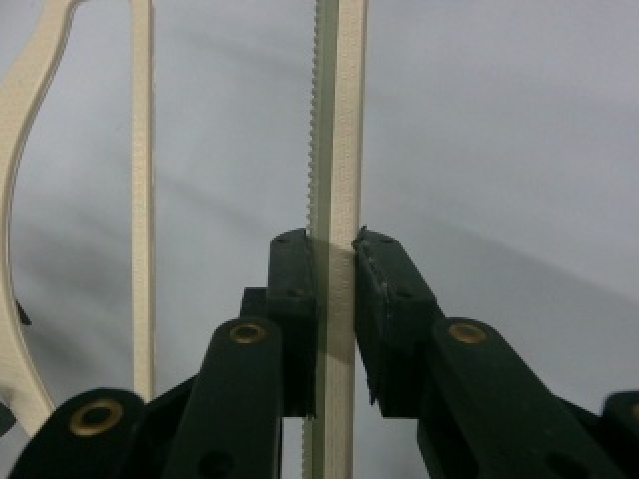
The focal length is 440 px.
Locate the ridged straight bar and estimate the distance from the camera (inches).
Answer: (334,150), 3.4 inches
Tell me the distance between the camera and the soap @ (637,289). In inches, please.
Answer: I can't see the soap here.
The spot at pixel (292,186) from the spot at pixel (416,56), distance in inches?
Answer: 2.9 inches.
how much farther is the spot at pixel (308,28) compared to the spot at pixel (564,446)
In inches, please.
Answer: 5.8 inches.
